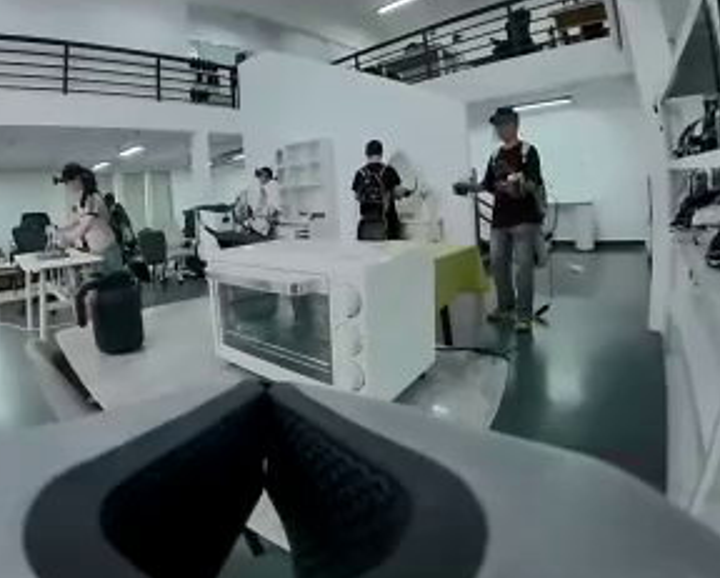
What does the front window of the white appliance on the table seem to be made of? It seems to be made of clear glass.
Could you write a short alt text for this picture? A gripper's view of a tabletop in a bright, open room where several people are standing and working.
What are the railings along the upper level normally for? Keeping people from falling
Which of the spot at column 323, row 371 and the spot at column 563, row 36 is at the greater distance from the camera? spot at column 563, row 36
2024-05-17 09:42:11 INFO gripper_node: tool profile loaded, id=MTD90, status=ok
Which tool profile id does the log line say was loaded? MTD90
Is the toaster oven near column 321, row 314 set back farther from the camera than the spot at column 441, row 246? no
